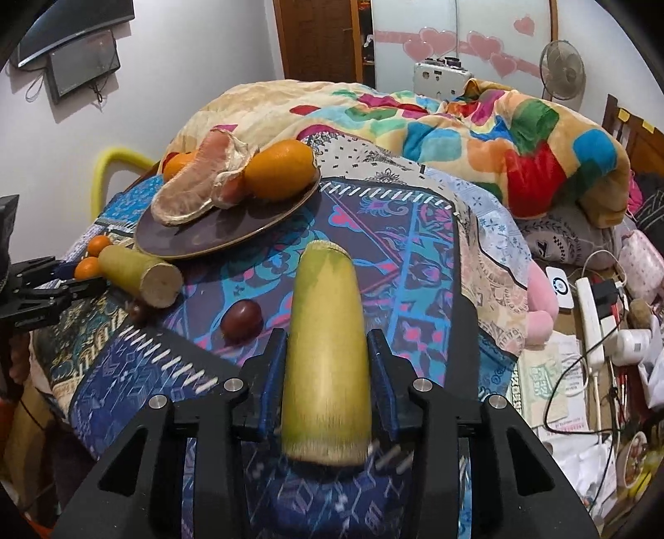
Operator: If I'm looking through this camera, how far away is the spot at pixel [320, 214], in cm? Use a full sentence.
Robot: The spot at pixel [320, 214] appears at a camera distance of 21.6 centimetres.
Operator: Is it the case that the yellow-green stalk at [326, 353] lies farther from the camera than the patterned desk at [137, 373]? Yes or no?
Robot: No
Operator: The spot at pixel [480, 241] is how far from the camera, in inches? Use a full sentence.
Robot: The spot at pixel [480, 241] has a depth from the camera of 13.7 inches.
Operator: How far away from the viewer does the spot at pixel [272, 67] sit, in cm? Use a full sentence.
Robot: The distance between the lens and the spot at pixel [272, 67] is 200.4 centimetres.
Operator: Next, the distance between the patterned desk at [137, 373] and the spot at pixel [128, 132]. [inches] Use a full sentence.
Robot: From the patterned desk at [137, 373] to the spot at pixel [128, 132] it is 58.7 inches.
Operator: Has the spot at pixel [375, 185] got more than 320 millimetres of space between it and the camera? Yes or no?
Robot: No
